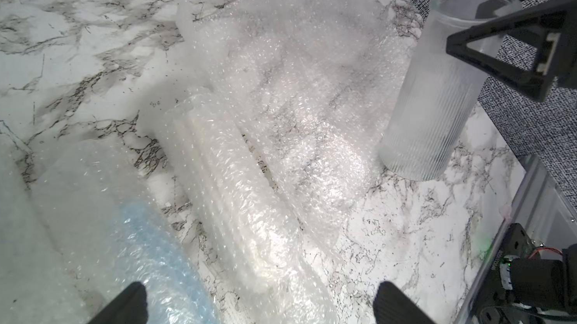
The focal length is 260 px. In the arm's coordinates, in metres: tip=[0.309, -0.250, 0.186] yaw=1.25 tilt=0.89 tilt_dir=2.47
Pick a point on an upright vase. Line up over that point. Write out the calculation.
Upright vase: pixel (428, 91)
Going straight down, the gripper lands at: (194, 270)
Gap right in the picture ≈ 0.197 m
Gap up in the picture ≈ 0.149 m
Picture right, in the arm's axes = (cos(yaw), sin(yaw)) = (cos(1.25), sin(1.25)) = (0.315, 0.949)
Picture up, in the arm's axes = (-sin(yaw), cos(yaw)) = (-0.949, 0.315)
Move = gap right × picture right + gap up × picture up = 0.197 × (0.315, 0.949) + 0.149 × (-0.949, 0.315) = (-0.079, 0.234) m
New position = tip + move = (0.309, -0.250) + (-0.079, 0.234) = (0.230, -0.016) m
Length of the move = √((-0.079)² + 0.234²) = 0.247 m
Already lined up (within 0.02 m)? 0.247 ≥ 0.02, so no
